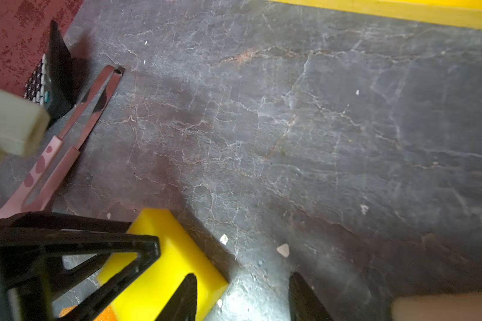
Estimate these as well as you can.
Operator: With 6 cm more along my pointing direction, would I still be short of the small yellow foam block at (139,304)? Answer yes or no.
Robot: no
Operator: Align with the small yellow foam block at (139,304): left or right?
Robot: left
